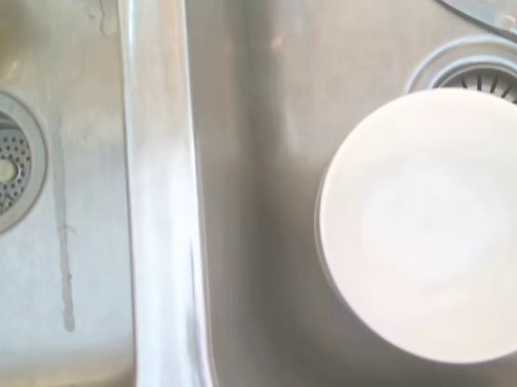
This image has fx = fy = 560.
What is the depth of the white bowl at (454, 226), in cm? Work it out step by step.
True size ≈ 15.5 cm
Opposite edges: (453, 90), (453, 362)
Size in pixels = 362 - 90 = 272 px
Depth = focal length * true size / size in pixels = 560 * 15.5 / 272 = 31.9 cm
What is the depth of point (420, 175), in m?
0.349
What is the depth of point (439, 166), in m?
0.347
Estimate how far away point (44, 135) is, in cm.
44.3
